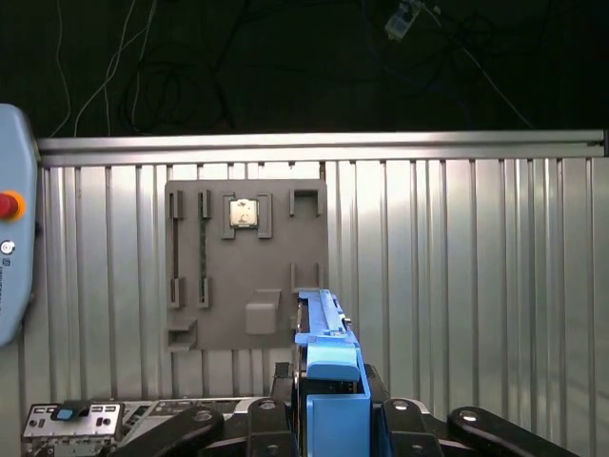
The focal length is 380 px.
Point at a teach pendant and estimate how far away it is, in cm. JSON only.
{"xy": [10, 239], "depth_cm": 44.9}
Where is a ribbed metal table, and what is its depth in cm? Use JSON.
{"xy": [457, 268], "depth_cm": 49.7}
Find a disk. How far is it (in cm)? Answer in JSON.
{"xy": [323, 328], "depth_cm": 16.0}
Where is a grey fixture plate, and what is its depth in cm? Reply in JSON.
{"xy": [245, 262], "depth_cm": 48.1}
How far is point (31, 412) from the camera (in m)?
0.361
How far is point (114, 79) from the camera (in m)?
1.319
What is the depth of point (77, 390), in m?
0.489
